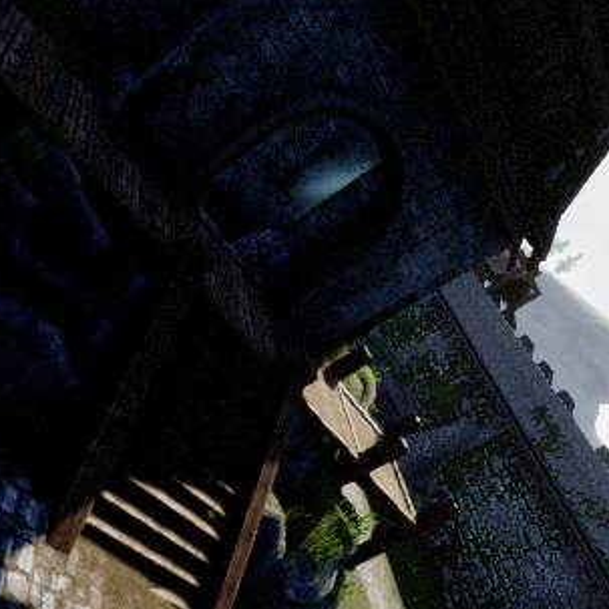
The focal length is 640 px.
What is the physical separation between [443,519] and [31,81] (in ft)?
39.6

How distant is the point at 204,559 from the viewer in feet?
29.6

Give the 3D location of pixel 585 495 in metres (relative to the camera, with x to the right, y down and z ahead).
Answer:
(14.12, 9.72, 31.39)

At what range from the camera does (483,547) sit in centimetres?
3271

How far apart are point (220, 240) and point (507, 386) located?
97.7ft

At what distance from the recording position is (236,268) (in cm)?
1302

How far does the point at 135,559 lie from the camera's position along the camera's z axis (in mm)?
8179

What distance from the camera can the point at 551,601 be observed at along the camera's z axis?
29.0m

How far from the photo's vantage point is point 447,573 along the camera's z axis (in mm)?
32713

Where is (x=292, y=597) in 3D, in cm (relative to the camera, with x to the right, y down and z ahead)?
(-22, 534, 1091)

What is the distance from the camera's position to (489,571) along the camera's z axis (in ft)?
104

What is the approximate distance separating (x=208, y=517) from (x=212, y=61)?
7193 millimetres

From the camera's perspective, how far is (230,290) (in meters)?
11.7

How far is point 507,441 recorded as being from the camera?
36526 millimetres

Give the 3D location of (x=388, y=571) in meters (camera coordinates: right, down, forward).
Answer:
(3.49, 11.10, 25.11)
